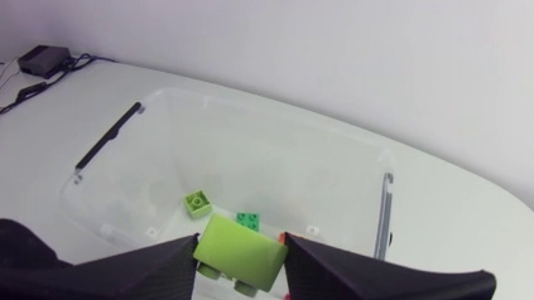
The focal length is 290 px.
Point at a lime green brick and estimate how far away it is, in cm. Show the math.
Position in the image: (235, 248)
Opposite edges: (198, 239), (278, 274)
Size in the image = sqrt((278 - 198)^2 + (274 - 239)^2) = 87 px
True size ≈ 3.0 cm
Distance = focal length * true size / size in the image = 290 * 3.0 / 87 = 10.0 cm
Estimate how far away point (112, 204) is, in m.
0.30
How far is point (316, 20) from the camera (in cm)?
44.9
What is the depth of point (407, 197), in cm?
43.3
